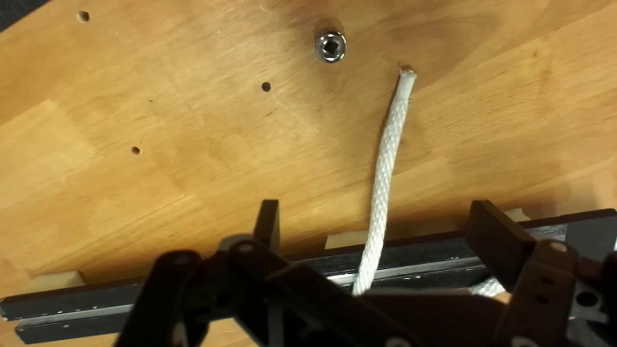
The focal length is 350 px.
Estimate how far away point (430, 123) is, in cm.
36.5
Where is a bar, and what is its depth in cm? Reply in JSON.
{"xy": [424, 253], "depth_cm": 36.8}
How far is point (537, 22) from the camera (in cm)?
32.1
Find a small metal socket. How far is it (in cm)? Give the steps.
Pixel: (331, 46)
Endpoints: (330, 30), (330, 62)
Span in the image = 62 - 30 = 32 px
Actual span ≈ 2.7 cm
Depth = focal length · actual span / span in the image = 350 · 2.7 / 32 = 29.5 cm
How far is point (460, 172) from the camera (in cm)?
38.8
